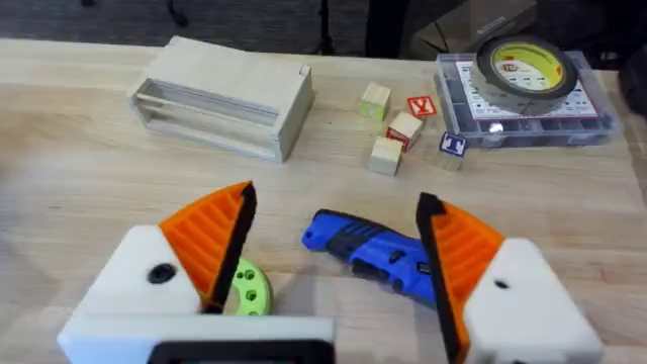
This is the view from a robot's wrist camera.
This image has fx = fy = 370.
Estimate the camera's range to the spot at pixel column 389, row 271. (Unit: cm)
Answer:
About 33.0cm.
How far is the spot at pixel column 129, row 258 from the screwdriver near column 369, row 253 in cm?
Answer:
About 24.3cm.
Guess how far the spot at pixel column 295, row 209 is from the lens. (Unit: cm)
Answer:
About 40.0cm.
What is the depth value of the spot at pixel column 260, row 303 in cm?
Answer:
About 32.9cm.
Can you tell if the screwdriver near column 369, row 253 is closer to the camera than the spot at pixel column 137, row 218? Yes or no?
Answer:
Yes.
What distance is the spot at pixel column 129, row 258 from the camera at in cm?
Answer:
About 12.2cm.
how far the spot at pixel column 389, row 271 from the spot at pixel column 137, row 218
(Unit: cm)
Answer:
About 26.7cm.
